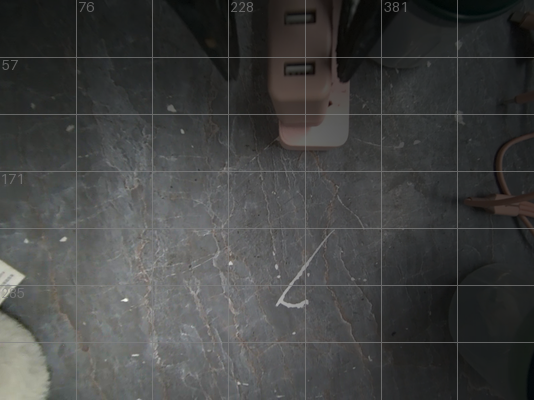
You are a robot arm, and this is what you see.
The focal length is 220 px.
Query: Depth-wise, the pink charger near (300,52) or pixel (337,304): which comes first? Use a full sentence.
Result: Comparing the pink charger near (300,52) and pixel (337,304), the smaller distance from the camera belongs to the pink charger near (300,52).
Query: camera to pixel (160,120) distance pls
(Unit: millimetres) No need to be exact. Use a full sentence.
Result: Looking through the camera, pixel (160,120) is about 164 millimeters away.
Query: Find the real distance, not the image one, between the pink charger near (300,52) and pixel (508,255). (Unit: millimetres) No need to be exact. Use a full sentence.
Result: The real-world distance between the pink charger near (300,52) and pixel (508,255) is approximately 220 millimeters.
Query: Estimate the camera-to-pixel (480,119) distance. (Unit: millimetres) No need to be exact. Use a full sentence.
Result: The distance between the lens and pixel (480,119) is 160 millimeters.
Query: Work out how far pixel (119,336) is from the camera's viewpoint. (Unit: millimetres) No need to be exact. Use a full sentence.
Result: From the lens, pixel (119,336) is about 170 millimeters away.
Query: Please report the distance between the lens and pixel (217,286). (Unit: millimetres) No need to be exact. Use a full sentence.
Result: Looking through the camera, pixel (217,286) is about 168 millimeters away.
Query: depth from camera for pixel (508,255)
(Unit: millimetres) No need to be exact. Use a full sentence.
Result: The z-distance from the camera to pixel (508,255) is 165 millimeters.
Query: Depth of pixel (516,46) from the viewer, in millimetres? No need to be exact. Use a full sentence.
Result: The range from the camera to pixel (516,46) is 158 millimeters.
